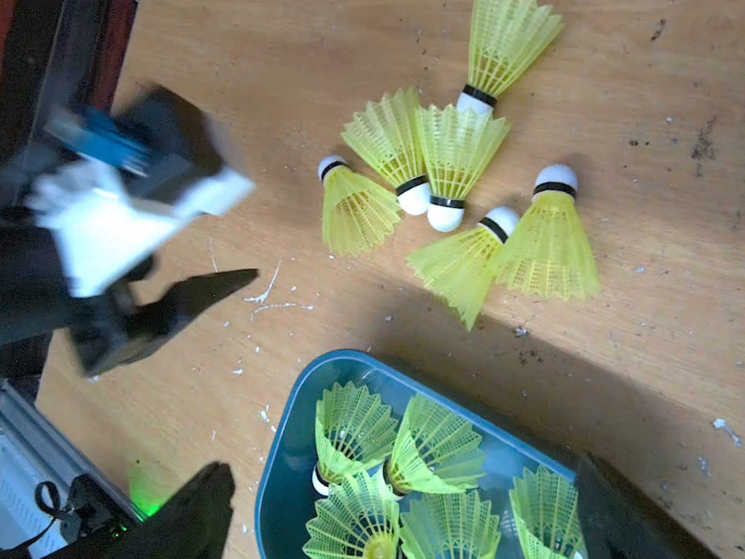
How far is the motion-blurred shuttlecock at (544, 263) from where the fingertips are? 19 cm
I want to touch the neon yellow-green shuttlecock at (350, 546). How should I move, in my own frame? Left: 3 cm, down: 18 cm, forward: 9 cm
